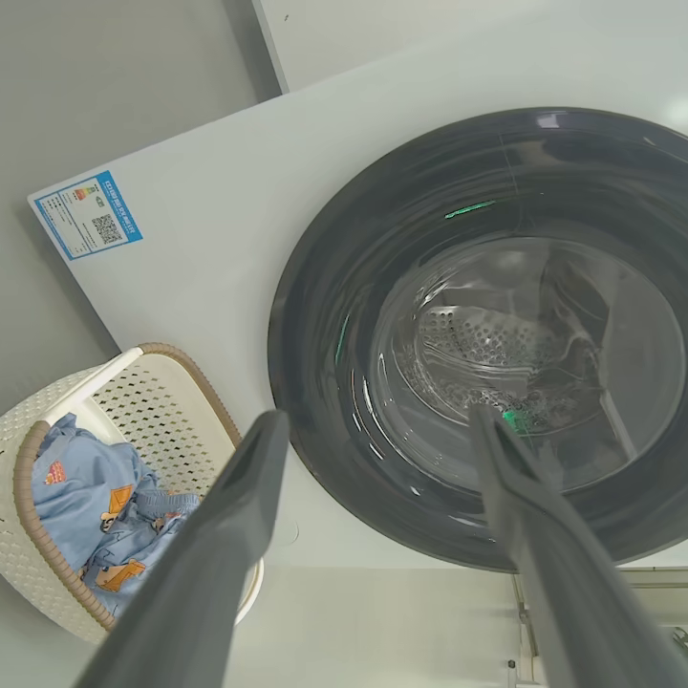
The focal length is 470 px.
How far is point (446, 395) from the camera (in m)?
0.544
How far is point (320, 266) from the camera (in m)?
0.403
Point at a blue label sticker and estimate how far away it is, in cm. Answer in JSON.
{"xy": [84, 211], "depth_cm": 44.5}
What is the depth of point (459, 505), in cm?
53.1
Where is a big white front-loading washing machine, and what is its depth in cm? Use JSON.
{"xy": [590, 221], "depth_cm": 37.2}
